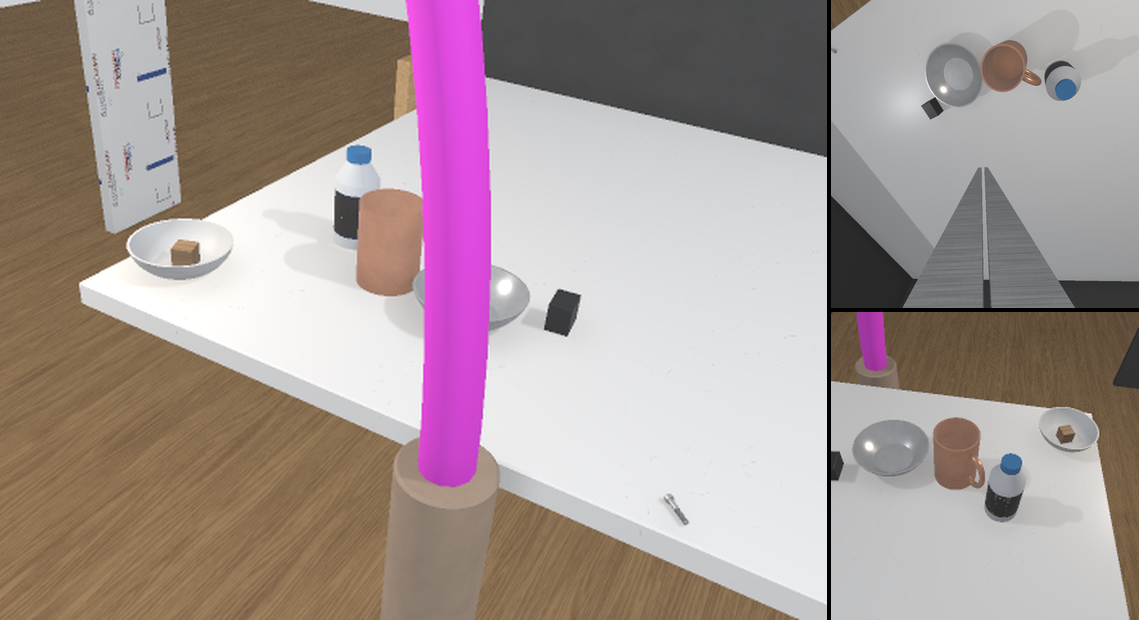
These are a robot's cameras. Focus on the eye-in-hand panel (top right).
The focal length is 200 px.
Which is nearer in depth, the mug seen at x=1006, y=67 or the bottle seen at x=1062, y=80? the bottle
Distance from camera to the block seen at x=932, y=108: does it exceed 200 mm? yes
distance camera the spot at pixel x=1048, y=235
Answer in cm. 67.4 cm
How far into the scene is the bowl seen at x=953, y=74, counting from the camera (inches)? 17.7 in
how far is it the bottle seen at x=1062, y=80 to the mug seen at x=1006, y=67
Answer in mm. 149 mm
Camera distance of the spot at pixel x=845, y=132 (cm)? 62.0 cm
